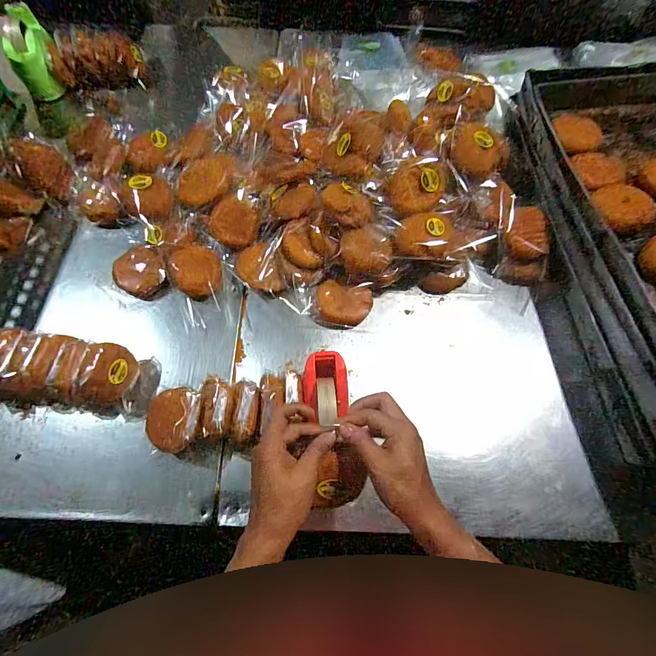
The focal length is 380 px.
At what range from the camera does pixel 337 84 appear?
88.9cm

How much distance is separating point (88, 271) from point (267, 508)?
2.025 feet

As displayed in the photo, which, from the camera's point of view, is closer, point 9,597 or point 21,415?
point 21,415

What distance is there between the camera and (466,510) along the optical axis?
62.1 cm

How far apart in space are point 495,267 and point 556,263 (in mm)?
105

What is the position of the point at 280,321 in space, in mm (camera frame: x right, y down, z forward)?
(-90, -13, 715)

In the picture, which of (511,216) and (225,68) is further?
(225,68)

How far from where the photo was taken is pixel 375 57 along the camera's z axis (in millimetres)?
1000

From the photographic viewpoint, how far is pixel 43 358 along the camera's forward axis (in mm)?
590

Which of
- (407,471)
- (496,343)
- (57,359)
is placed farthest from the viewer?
(496,343)

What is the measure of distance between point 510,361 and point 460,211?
11.74 inches

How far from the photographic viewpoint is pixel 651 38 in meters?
1.029

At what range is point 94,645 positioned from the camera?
514 mm

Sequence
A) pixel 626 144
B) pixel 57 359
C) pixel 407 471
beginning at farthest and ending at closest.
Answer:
pixel 626 144 > pixel 57 359 > pixel 407 471

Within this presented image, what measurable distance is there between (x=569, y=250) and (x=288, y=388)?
560 mm

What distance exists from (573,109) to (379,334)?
0.670 metres

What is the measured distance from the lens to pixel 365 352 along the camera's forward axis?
696 millimetres

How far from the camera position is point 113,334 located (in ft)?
2.258

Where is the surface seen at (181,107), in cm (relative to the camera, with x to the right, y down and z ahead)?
(-38.8, -58.3, 100.9)

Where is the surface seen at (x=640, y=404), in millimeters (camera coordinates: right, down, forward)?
(480, 118, 587)

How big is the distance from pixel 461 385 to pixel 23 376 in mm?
706

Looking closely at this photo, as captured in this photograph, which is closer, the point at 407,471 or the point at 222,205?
the point at 407,471

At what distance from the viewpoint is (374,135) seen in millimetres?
732
